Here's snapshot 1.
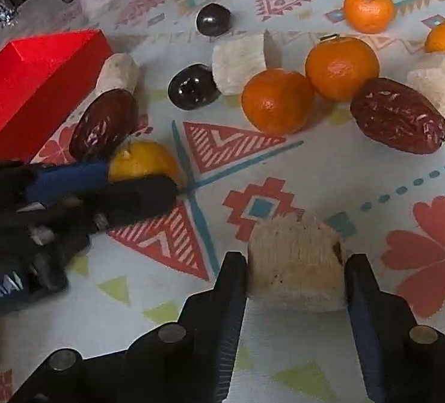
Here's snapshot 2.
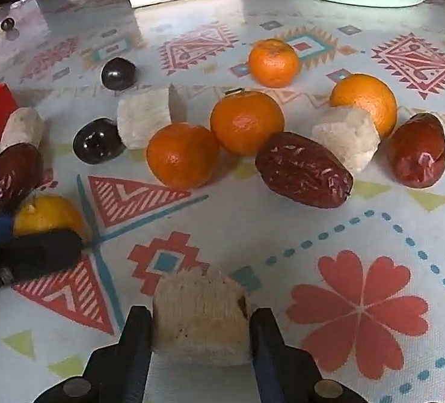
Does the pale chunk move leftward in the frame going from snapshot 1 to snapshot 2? Yes.
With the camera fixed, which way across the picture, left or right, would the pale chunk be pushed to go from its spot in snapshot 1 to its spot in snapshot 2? Left.
